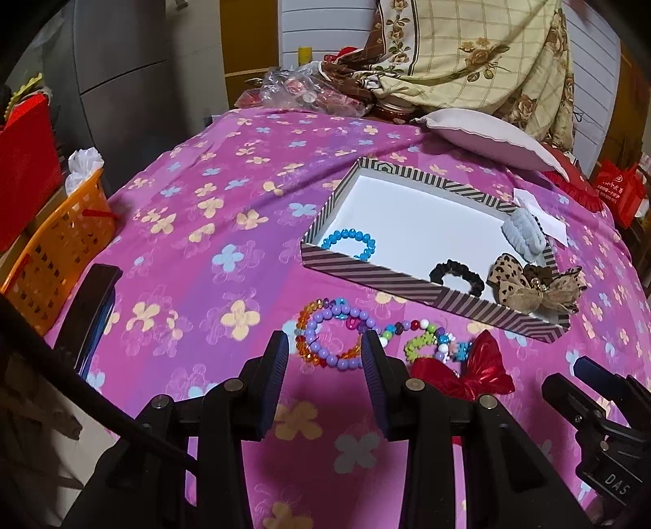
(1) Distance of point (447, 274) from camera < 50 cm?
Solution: Yes
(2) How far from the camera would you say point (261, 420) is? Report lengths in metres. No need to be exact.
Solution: Around 0.07 m.
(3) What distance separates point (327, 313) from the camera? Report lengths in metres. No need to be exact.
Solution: Roughly 0.23 m.
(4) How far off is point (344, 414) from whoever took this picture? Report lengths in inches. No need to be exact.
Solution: Around 7 in.
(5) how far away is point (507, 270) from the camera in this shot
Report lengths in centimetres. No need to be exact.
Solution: Roughly 24 cm.
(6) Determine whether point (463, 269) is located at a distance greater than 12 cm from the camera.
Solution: Yes
